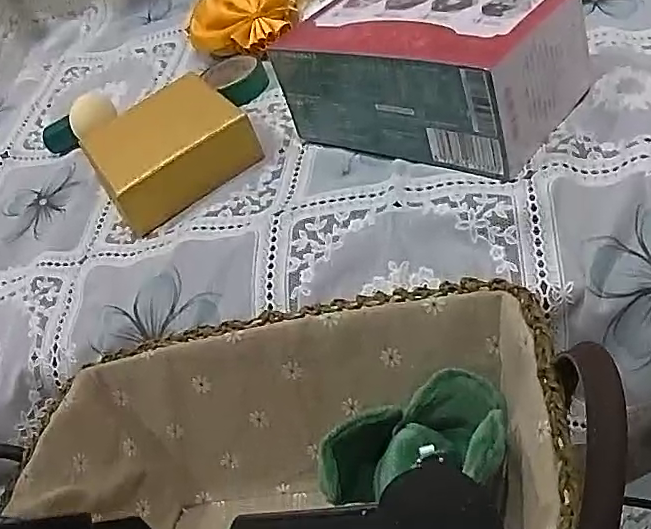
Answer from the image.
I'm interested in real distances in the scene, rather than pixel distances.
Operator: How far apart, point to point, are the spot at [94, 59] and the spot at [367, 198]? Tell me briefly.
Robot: That's roughly 37.3 centimetres.
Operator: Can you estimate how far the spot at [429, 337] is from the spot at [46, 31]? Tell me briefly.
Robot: roughly 58.2 centimetres
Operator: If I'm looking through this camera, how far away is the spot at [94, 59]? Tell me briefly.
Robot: Depth: 62.2 centimetres.
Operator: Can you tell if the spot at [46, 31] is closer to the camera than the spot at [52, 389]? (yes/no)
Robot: no
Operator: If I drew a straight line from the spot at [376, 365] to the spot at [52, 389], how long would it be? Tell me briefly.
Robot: About 17.5 centimetres.
